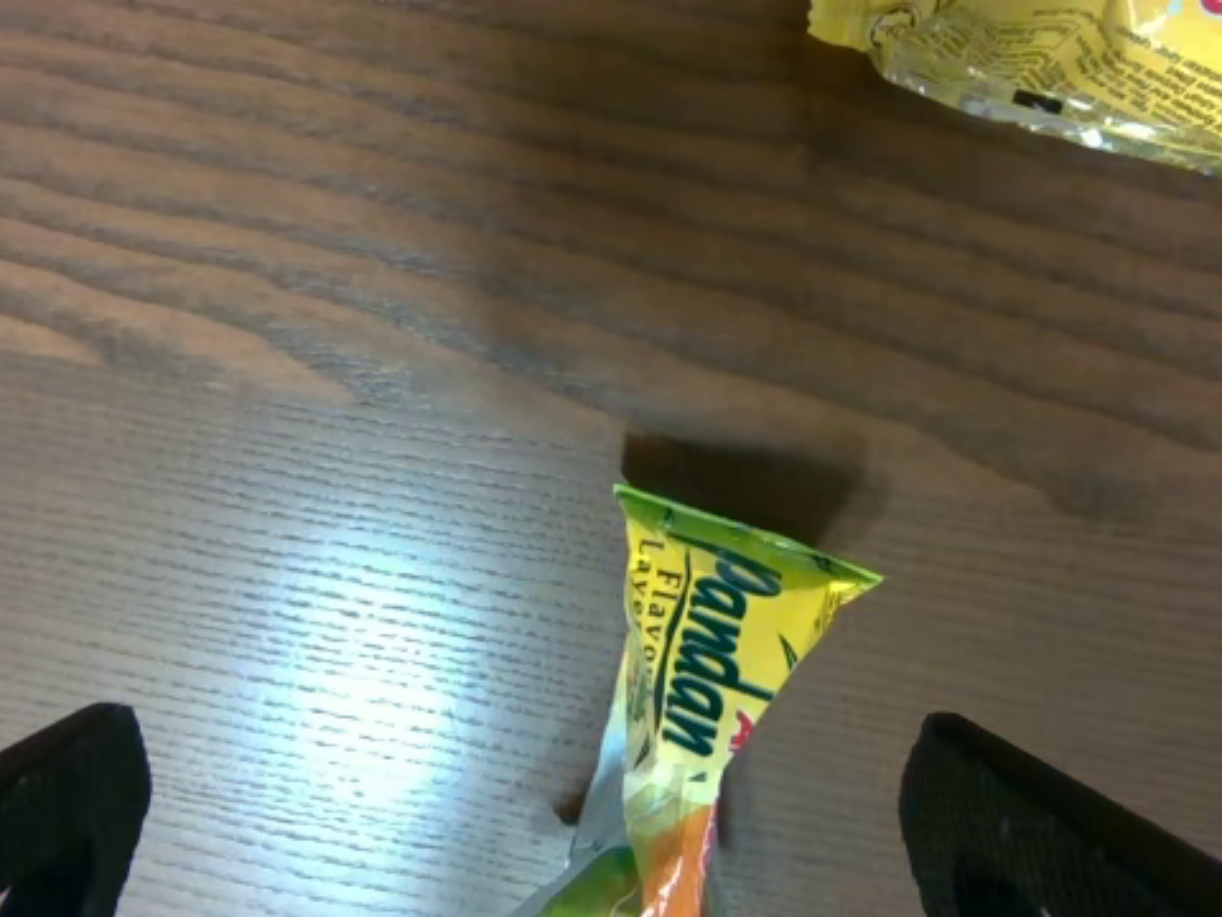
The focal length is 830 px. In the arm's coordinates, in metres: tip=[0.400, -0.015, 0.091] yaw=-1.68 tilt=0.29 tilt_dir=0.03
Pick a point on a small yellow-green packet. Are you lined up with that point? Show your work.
Small yellow-green packet: pixel (1169, 80)
Going straight down, the gripper lands at: (531, 530)
Error right in the image ~ 0.116 m
Error up in the image ~ 0.093 m
Image right, in the arm's axes = (cos(yaw), sin(yaw)) = (cos(-1.68), sin(-1.68)) = (-0.109, -0.994)
Image up, in the arm's axes = (-sin(yaw), cos(yaw)) = (0.994, -0.109)
Move = error right * image right + error up * image up = 0.116 * (-0.109, -0.994) + 0.093 * (0.994, -0.109) = (0.080, -0.125) m
Goal = tip + move = (0.400, -0.015) + (0.080, -0.125) = (0.480, -0.140) m
Distance to move = sqrt(0.080**2 + (-0.125)**2) = 0.148 m
Lined up (within 0.02 m)? 0.148 >= 0.02, so no
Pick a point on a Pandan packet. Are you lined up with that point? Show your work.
Pandan packet: pixel (734, 594)
Going straight down, the gripper lands at: (531, 530)
Error right in the image ~ 0.042 m
Error up in the image ~ -0.005 m
Image right, in the arm's axes = (cos(yaw), sin(yaw)) = (cos(-1.68), sin(-1.68)) = (-0.109, -0.994)
Image up, in the arm's axes = (-sin(yaw), cos(yaw)) = (0.994, -0.109)
Move = error right * image right + error up * image up = 0.042 * (-0.109, -0.994) + (-0.005) * (0.994, -0.109) = (-0.010, -0.041) m
Goal = tip + move = (0.400, -0.015) + (-0.010, -0.041) = (0.390, -0.056) m
Distance to move = sqrt((-0.010)**2 + (-0.041)**2) = 0.042 m
Lined up (within 0.02 m)? 0.042 >= 0.02, so no
